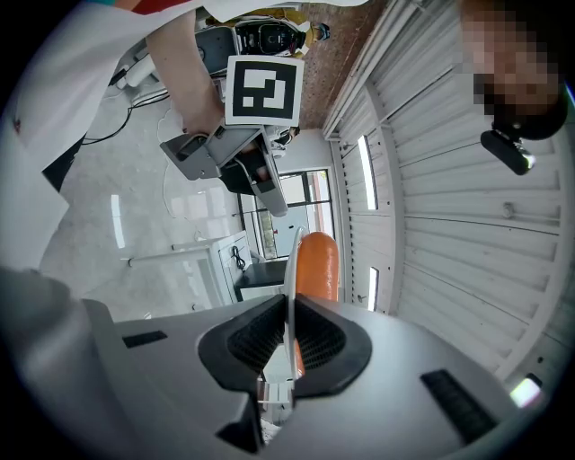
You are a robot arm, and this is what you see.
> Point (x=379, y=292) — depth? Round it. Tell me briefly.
The depth of point (x=379, y=292) is 94 inches.
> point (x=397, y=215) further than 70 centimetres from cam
yes
